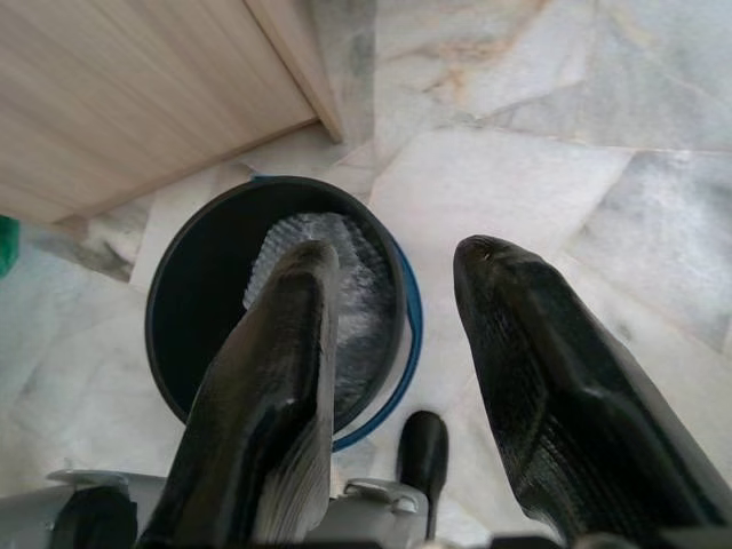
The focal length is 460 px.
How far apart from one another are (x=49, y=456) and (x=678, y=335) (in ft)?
3.49

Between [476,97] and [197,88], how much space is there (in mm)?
447

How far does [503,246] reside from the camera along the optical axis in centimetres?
8.4

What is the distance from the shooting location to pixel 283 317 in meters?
0.07

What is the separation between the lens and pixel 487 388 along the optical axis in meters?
0.08

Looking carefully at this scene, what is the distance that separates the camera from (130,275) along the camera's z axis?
2.915ft

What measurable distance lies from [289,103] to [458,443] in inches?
21.94

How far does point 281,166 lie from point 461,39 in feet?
1.29

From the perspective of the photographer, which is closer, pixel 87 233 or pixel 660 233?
pixel 660 233

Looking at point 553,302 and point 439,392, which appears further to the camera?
point 439,392

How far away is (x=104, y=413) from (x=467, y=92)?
2.829ft

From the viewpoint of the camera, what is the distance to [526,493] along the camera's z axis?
0.07 meters

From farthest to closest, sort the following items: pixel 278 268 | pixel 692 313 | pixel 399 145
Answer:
1. pixel 399 145
2. pixel 692 313
3. pixel 278 268

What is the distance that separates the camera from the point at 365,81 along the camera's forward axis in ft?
2.77

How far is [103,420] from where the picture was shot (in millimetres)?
840

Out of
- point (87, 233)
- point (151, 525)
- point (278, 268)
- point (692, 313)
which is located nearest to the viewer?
point (151, 525)

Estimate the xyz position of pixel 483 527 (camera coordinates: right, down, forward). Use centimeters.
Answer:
(15.4, 34.0, 62.0)

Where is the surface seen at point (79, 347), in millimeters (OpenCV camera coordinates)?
(-553, 141, 886)

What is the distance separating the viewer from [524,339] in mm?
64

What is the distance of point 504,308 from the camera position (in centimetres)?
7.0

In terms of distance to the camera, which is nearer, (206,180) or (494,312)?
(494,312)

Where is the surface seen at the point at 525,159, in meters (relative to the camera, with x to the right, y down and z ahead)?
(0.251, -0.181, 0.737)

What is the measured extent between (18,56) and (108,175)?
261 mm
